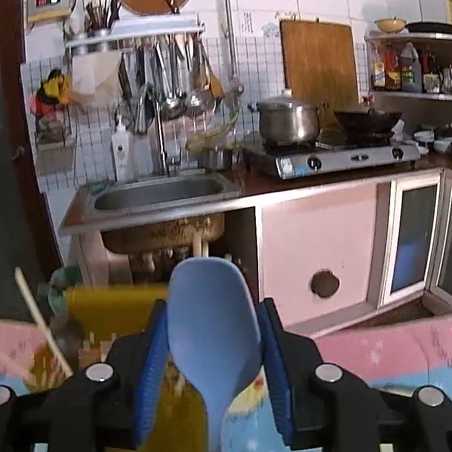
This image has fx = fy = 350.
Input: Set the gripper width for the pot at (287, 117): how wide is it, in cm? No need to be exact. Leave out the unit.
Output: 23
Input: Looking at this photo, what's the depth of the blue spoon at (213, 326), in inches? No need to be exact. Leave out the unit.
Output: 4
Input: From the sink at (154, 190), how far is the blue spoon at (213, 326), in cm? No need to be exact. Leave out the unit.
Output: 119
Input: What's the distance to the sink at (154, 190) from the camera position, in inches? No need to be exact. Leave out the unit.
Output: 50
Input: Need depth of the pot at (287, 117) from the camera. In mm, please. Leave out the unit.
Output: 1241
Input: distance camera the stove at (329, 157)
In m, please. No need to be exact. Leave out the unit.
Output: 1.20
